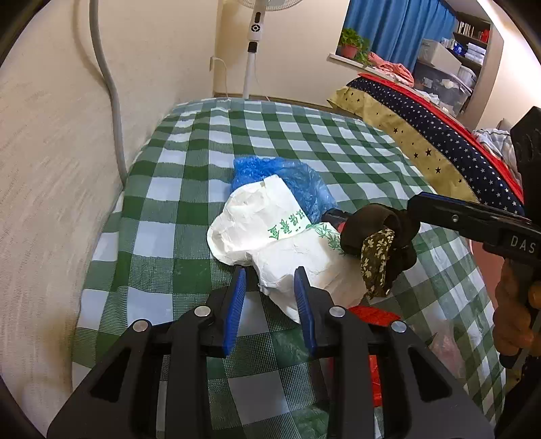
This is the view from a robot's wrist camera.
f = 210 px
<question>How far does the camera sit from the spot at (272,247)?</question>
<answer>13.8 cm</answer>
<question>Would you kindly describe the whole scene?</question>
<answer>A black gripper reaches over a table covered with a green and white checked cloth, where crumpled white, blue, brown and red items are piled together. Another black gripper reaches in from the right, with a hand visible beside it. In the background there are a blue curtain, a plant, a shelf and another surface draped in dark, gold and red fabric.</answer>
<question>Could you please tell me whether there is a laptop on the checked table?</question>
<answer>No, there is no laptop on the checked table.</answer>
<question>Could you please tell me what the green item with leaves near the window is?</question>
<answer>A potted plant.</answer>
